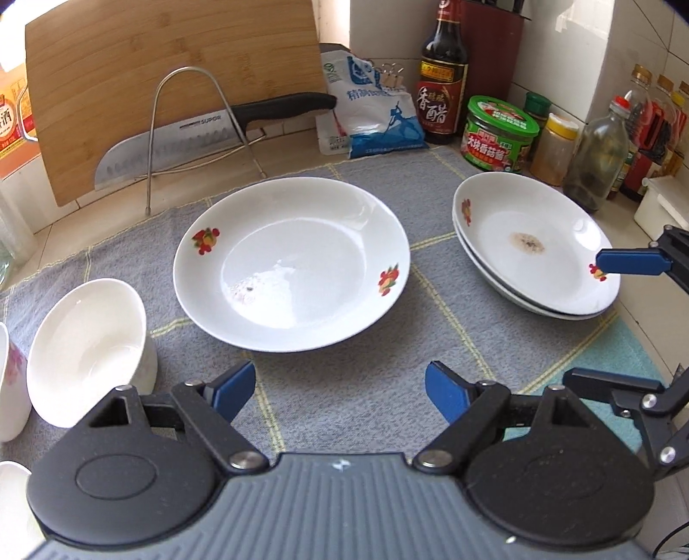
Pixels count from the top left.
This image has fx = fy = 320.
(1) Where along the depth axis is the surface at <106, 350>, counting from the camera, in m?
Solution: about 0.202 m
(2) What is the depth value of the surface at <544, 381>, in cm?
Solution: about 20.2 cm
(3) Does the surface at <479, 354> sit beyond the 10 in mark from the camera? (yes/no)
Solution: no
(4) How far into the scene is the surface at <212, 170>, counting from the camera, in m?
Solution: about 0.371 m
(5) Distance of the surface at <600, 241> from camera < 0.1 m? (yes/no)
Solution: no
